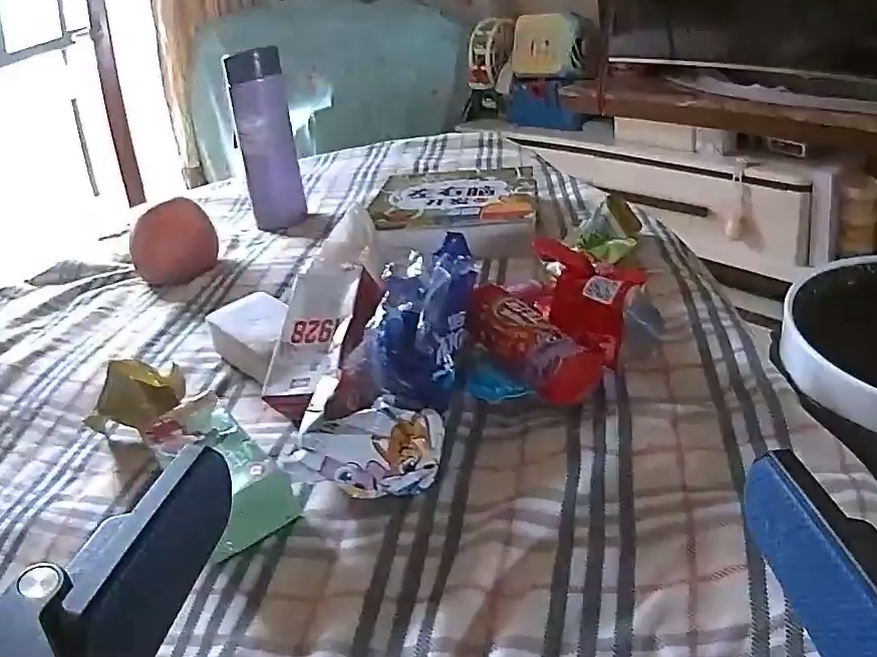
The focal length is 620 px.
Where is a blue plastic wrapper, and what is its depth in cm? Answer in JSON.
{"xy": [417, 342], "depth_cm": 28.9}
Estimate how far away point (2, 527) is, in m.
0.244
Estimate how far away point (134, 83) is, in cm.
222.1
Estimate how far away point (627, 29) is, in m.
1.563
